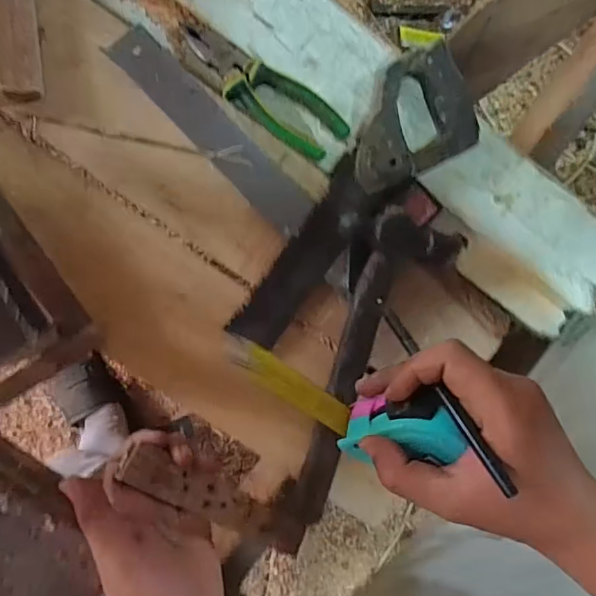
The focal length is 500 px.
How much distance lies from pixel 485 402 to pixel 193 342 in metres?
0.261

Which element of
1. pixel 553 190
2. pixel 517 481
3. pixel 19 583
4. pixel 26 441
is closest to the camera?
pixel 517 481

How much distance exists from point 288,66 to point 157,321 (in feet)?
0.841

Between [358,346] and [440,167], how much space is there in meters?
0.183

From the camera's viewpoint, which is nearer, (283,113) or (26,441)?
(283,113)

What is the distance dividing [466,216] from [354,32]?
200 millimetres

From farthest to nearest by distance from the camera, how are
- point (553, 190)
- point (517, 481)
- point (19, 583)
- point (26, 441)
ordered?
point (26, 441) > point (553, 190) > point (19, 583) > point (517, 481)

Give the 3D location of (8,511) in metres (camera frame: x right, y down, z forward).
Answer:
(-0.236, 0.174, 0.410)

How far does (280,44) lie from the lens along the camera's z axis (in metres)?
0.453

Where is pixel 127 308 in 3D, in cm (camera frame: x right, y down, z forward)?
(-14.7, 0.9, 43.4)

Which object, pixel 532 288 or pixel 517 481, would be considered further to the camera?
pixel 532 288

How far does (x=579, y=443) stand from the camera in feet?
1.521

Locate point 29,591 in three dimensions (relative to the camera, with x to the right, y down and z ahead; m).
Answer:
(-0.219, 0.239, 0.411)

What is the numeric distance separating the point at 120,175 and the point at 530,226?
1.258ft

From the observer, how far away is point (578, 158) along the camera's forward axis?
106.8cm

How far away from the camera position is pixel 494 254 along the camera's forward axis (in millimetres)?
486

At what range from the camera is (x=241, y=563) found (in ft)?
1.602

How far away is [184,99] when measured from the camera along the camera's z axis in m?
0.436

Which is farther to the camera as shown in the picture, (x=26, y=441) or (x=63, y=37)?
(x=26, y=441)

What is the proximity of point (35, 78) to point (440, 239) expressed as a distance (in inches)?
14.34

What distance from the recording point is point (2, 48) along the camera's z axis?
0.406 meters

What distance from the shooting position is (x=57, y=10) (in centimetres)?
41.7

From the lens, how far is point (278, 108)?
46.4cm
